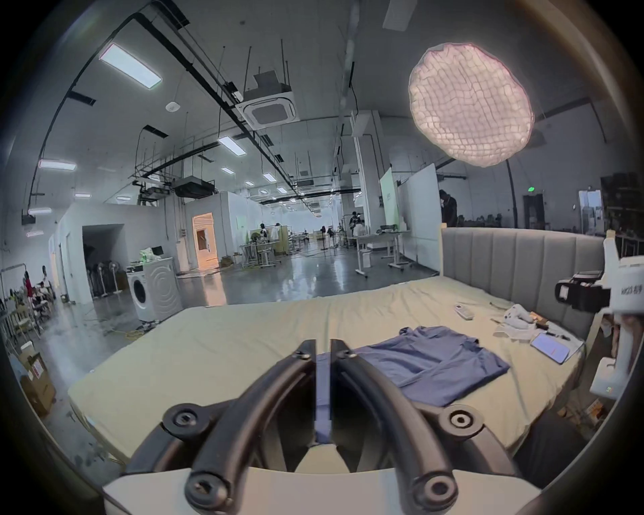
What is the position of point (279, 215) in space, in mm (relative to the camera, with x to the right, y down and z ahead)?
(-1713, -1735, 7410)

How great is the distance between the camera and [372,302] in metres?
1.020

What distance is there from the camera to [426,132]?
105.8 centimetres

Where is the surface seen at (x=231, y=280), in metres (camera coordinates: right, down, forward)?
(-2.333, 0.579, 4.545)

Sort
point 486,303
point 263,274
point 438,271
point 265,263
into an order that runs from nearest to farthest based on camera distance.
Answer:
point 486,303 → point 438,271 → point 263,274 → point 265,263

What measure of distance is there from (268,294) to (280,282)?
72.0cm

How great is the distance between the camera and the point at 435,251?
113.29 inches

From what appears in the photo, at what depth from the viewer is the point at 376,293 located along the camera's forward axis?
1168mm

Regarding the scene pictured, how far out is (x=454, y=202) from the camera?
3654 millimetres

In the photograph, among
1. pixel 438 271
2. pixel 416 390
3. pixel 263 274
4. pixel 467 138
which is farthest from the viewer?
pixel 263 274

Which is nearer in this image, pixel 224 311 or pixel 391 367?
pixel 391 367

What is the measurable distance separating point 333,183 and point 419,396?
7856 mm

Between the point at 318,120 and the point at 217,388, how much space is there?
291.59 inches

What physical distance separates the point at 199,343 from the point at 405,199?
4285 millimetres

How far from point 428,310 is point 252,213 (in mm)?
7465

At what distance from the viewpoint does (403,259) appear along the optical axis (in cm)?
433.6

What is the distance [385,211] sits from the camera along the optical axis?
460.4cm

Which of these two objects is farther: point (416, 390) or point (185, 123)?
point (185, 123)

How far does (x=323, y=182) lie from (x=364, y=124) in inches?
142.88

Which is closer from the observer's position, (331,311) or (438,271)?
(331,311)

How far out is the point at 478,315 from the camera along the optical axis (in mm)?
632

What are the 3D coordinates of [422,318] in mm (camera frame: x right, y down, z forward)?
(447, 267, 748)

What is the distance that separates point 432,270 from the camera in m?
3.082
